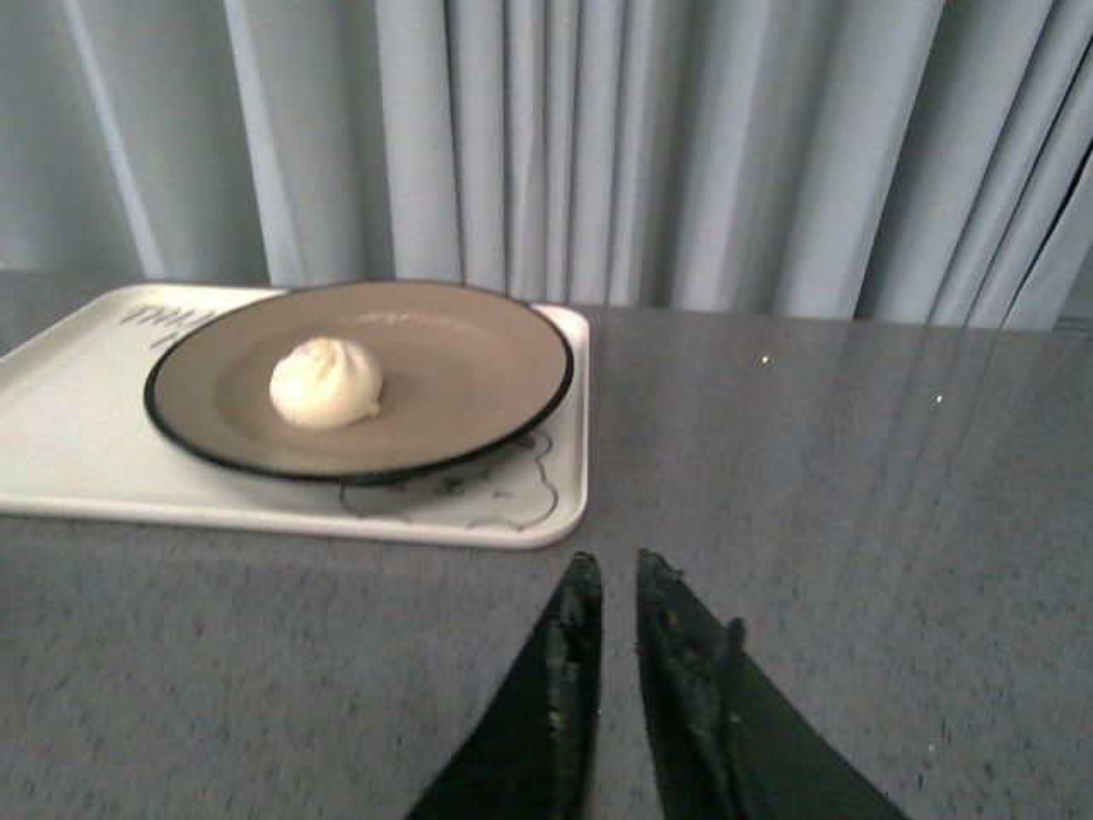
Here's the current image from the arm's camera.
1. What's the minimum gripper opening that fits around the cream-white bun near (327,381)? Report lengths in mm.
58 mm wide.
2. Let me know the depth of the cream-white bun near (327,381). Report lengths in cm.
Somewhere near 35.7 cm.
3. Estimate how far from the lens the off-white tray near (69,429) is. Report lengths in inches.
About 16.0 in from the camera.
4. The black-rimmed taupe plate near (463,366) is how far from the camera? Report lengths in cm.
About 43.7 cm from the camera.
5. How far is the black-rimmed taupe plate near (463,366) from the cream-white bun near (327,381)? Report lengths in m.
roughly 0.102 m
